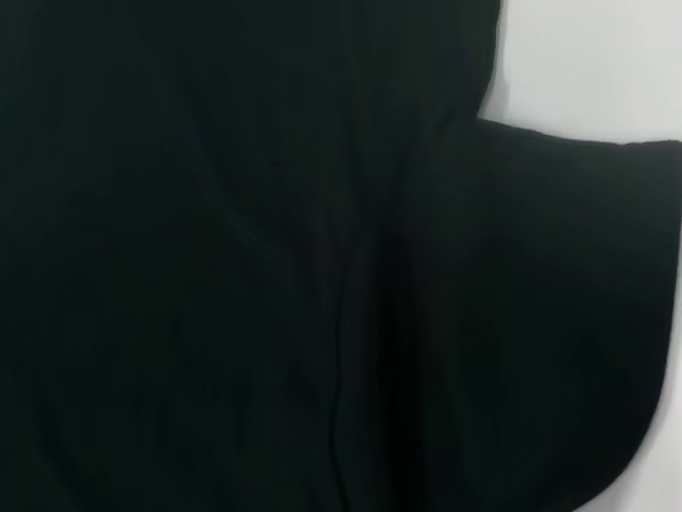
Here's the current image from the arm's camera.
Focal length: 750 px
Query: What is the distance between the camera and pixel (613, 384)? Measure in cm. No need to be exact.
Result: 27 centimeters
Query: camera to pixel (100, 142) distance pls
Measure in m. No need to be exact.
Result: 0.40 meters
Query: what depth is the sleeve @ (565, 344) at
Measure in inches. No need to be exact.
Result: 11 inches
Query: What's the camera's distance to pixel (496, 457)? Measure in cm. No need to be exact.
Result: 27 centimeters
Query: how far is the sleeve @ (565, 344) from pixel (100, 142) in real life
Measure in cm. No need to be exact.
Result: 26 centimeters
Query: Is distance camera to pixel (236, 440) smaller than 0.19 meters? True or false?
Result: false
